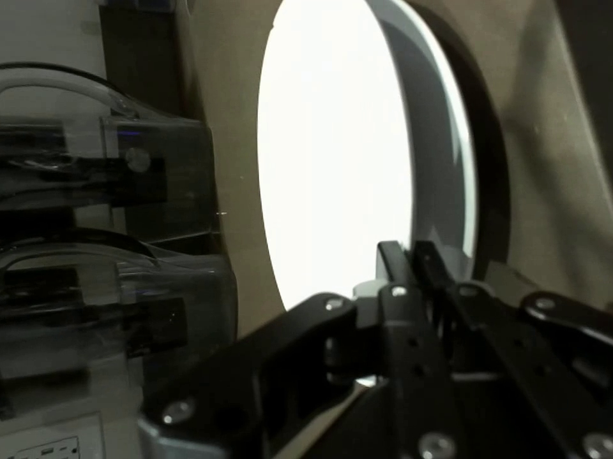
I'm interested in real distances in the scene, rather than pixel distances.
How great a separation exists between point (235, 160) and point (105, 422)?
40.5cm

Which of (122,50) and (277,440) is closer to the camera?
(277,440)

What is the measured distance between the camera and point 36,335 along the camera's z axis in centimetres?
48.8

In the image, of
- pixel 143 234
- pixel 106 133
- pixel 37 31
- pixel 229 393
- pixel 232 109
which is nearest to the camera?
pixel 229 393

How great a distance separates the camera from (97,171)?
0.566 meters

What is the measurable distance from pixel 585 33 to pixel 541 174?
0.148ft

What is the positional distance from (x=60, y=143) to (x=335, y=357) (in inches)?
20.77

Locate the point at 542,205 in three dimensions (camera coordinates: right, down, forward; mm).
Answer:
(78, -8, 151)

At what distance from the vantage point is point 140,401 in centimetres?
65.8

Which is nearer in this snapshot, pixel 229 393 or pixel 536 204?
pixel 229 393

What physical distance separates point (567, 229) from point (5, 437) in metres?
0.689

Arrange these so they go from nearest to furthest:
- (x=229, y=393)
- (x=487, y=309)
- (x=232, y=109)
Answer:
(x=229, y=393) < (x=487, y=309) < (x=232, y=109)

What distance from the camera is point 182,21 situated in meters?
0.680

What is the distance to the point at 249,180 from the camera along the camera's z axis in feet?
1.503

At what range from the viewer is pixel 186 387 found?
0.092m

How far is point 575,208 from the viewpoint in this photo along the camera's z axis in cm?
14.1

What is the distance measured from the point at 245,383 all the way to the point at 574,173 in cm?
11.5

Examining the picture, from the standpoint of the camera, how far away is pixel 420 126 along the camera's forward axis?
0.521 ft

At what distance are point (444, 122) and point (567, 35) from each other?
4.4cm

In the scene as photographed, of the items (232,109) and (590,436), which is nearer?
(590,436)

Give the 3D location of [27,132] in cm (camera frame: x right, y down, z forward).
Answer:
(-30.4, -10.6, 52.5)

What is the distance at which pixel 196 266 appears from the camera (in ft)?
1.771

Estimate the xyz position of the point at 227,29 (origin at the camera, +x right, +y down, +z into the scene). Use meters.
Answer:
(-0.080, -0.203, 0.478)
